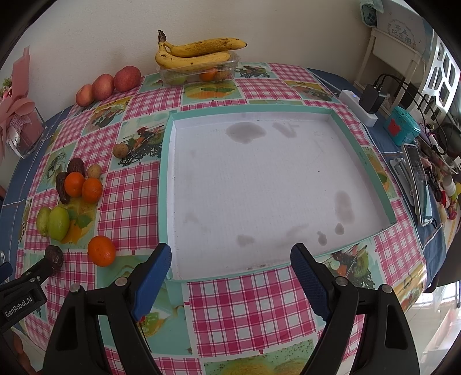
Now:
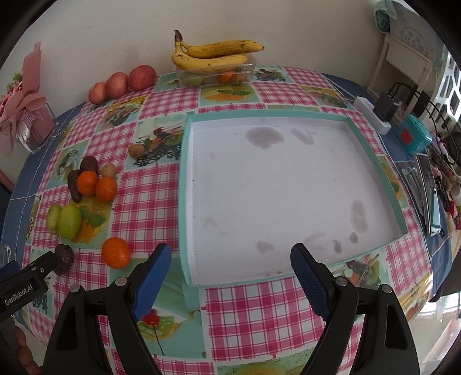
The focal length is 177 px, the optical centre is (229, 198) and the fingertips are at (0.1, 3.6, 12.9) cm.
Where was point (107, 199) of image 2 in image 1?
[92, 199]
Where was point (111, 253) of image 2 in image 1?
[96, 251]
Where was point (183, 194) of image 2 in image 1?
[164, 191]
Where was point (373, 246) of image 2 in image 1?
[360, 237]
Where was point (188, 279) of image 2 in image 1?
[169, 274]
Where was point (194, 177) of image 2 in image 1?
[175, 174]
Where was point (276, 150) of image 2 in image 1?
[257, 144]
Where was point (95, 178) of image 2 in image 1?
[81, 179]
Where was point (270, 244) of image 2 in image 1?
[250, 238]
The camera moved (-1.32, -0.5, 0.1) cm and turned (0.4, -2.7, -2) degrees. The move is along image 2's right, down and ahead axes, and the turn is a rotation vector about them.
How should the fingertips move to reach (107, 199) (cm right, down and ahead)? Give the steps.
Same point in image 1: (92, 199)
Lens distortion: too large to triangulate
Estimated depth: about 19.8 cm
Right of the camera: about -16.6 cm
Down from the camera: about 0.1 cm
From the fingertips = (right, down, depth) - fingertips = (-16.6, 0.1, 19.8) - (0.1, 3.6, 12.9) = (-16.7, -3.5, 6.9) cm
Between the fingers? no
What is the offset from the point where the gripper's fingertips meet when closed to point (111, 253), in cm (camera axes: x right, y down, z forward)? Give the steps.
Same point in image 1: (96, 251)
Lens distortion: too large to triangulate
Estimated depth: about 15.2 cm
Right of the camera: about -12.7 cm
Down from the camera: about 5.9 cm
From the fingertips = (right, down, depth) - fingertips = (-12.7, 5.9, 15.2) - (0.1, 3.6, 12.9) = (-12.8, 2.3, 2.3) cm
Between the fingers? no
